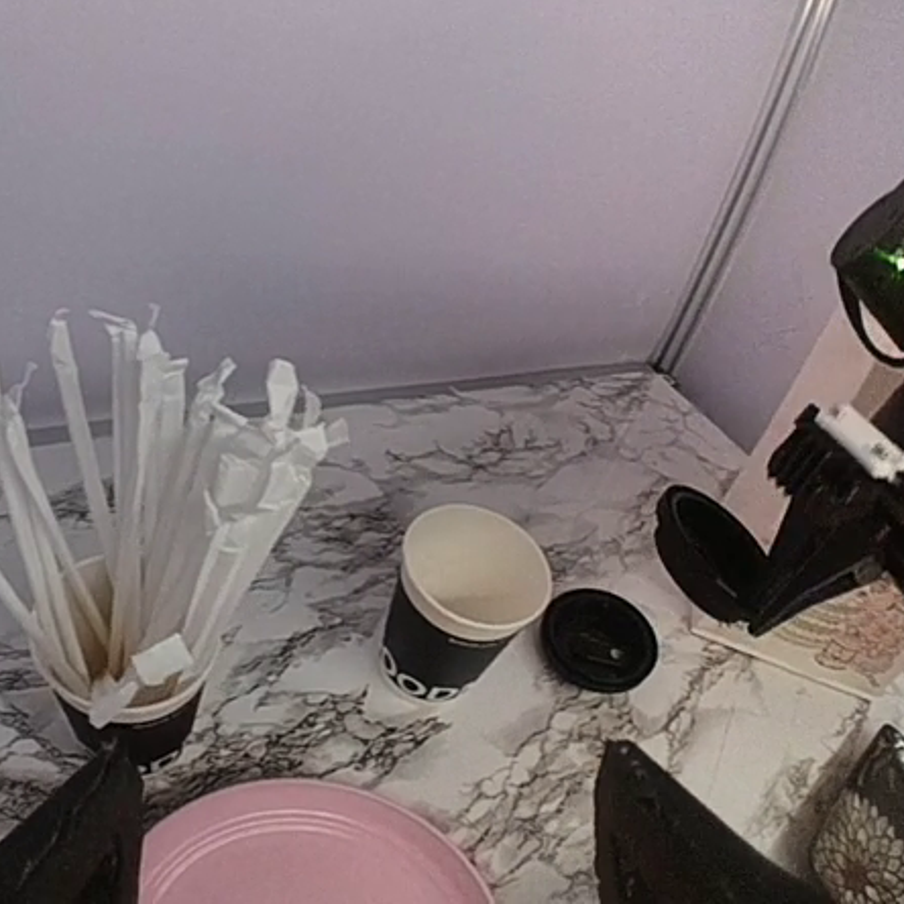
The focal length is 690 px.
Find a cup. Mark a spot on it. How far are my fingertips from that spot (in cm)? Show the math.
Where the fingertips would meet: at (367, 786), depth ~ 9.3 cm
Cup: at (477, 577), depth ~ 38.1 cm
Forward = object depth - fingertip depth = 38.1 - 9.3 = 28.8 cm
Right of the fingertips ~ 6.5 cm
Down from the fingertips ~ 3.1 cm
Straight-line distance = sqrt(forward**2 + right**2 + down**2) = sqrt(28.8**2 + 6.5**2 + 3.1**2) = 29.7 cm
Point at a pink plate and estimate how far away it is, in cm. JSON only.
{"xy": [259, 841], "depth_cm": 31.2}
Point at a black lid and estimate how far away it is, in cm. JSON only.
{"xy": [599, 640], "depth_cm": 46.4}
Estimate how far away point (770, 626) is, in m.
0.280
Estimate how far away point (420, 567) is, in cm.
37.6
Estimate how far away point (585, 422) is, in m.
0.724
